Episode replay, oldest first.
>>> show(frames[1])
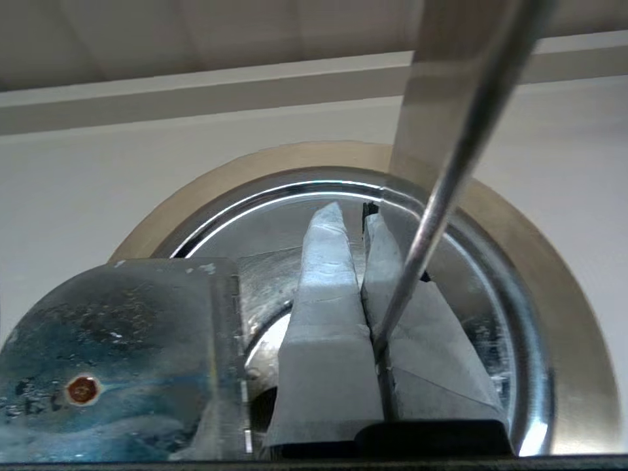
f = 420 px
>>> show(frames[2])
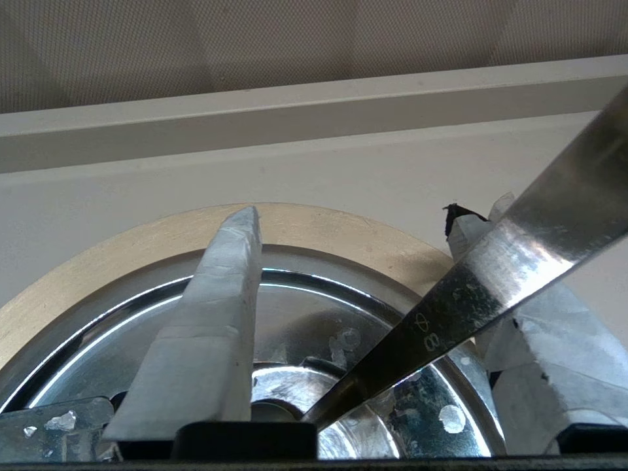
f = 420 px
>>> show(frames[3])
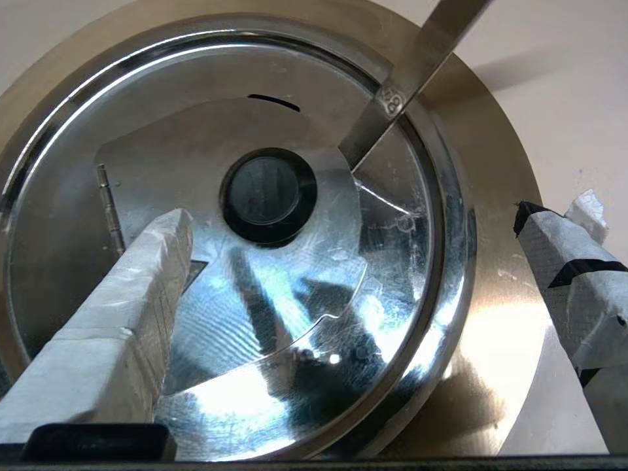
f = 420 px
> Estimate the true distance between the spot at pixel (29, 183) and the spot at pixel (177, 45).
Looks like 10.6 centimeters.
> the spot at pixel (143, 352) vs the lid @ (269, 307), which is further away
The lid @ (269, 307).
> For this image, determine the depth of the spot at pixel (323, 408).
17.0 centimeters from the camera.
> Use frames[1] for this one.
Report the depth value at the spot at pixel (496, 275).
The depth is 23.9 centimeters.
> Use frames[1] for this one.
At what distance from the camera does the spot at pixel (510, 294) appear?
Its depth is about 23.3 centimeters.
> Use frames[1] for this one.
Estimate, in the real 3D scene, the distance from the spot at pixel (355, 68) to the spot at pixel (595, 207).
About 17.9 centimeters, straight-line.
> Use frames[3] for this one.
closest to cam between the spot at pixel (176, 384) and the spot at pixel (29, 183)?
Closer: the spot at pixel (176, 384)
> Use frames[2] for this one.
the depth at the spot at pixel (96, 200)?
The camera is 21.9 centimeters from the spot at pixel (96, 200).
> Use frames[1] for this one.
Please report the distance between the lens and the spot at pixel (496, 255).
Close to 24.2 centimeters.
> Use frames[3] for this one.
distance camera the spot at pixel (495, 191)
The camera is 19.1 centimeters from the spot at pixel (495, 191).
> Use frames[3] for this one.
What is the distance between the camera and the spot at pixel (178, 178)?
That's 20.7 centimeters.
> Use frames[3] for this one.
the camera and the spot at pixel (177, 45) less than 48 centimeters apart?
yes
